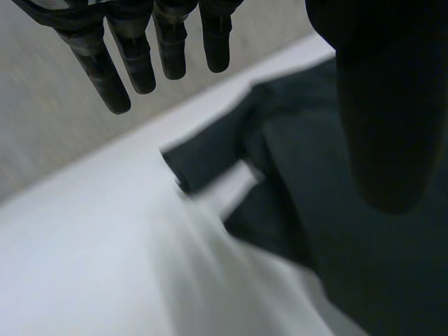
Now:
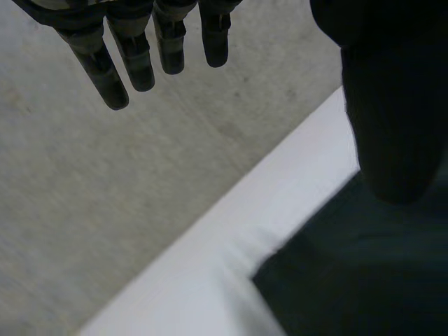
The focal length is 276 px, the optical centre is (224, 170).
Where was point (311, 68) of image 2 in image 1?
[267, 25]
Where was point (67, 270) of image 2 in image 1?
[19, 139]
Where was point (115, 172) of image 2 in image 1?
[76, 66]
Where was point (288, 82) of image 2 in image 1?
[244, 31]
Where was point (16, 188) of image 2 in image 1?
out of view
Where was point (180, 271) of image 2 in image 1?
[119, 158]
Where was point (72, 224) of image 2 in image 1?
[29, 101]
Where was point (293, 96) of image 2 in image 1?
[245, 45]
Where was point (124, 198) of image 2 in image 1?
[81, 91]
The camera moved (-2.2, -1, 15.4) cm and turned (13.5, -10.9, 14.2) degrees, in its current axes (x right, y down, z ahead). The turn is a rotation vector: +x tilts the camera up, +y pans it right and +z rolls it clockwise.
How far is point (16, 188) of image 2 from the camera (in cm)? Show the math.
Match in image 1: out of view, so can't triangulate
Estimated depth ≈ 49.6 cm
